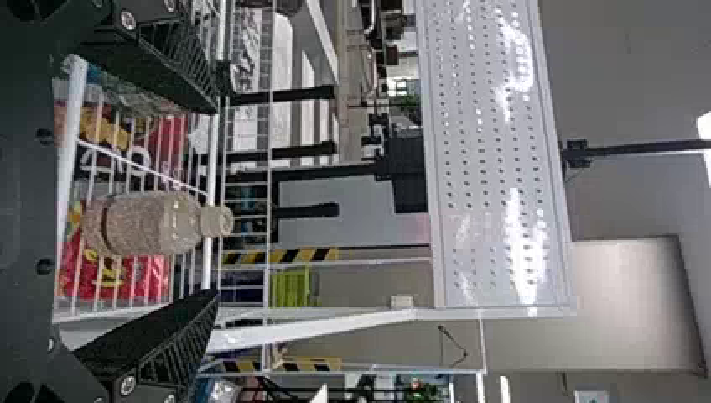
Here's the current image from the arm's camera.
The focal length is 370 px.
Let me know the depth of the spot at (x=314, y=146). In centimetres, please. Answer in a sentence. In this image, the depth of the spot at (x=314, y=146) is roughly 182.8 cm.
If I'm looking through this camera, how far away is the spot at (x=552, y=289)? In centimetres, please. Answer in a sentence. The distance from the camera to the spot at (x=552, y=289) is 48.2 cm.
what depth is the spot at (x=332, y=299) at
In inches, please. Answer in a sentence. In camera coordinates, the spot at (x=332, y=299) has a depth of 84.6 in.
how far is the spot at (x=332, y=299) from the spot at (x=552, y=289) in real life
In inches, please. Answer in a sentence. Between the spot at (x=552, y=289) and the spot at (x=332, y=299), the distance is 70.2 in.
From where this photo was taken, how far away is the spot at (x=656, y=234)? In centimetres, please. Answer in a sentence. The distance from the camera to the spot at (x=656, y=234) is 209.9 cm.
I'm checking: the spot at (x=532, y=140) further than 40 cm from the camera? yes
